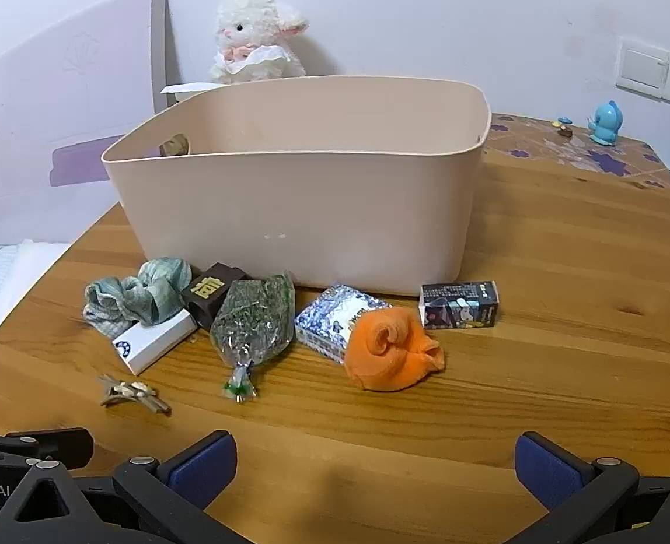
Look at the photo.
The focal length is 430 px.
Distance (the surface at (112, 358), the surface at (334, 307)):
17.7cm
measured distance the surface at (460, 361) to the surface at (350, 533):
12.9cm
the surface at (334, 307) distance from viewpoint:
28.3cm
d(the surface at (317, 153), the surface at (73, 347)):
25.3cm
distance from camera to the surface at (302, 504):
20.0cm
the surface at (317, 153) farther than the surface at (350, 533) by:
5.8cm
